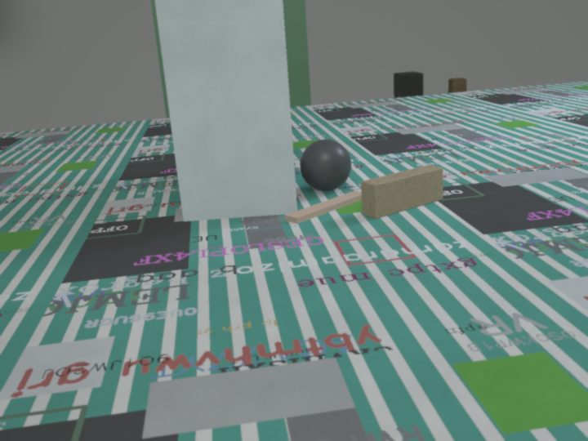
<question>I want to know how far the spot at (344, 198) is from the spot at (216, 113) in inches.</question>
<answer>4</answer>
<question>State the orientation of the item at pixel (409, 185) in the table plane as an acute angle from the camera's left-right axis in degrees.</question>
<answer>34</answer>
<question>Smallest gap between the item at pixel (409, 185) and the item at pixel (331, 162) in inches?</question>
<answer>2</answer>
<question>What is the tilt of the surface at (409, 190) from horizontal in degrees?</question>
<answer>90</answer>
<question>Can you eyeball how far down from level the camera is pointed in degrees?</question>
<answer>18</answer>
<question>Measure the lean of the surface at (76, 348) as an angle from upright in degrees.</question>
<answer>90</answer>
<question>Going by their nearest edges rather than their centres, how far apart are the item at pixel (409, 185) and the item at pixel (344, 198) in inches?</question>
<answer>1</answer>
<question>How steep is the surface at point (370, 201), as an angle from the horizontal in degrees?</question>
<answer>90</answer>
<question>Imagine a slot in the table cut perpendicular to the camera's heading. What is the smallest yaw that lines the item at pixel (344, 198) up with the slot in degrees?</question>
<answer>44</answer>
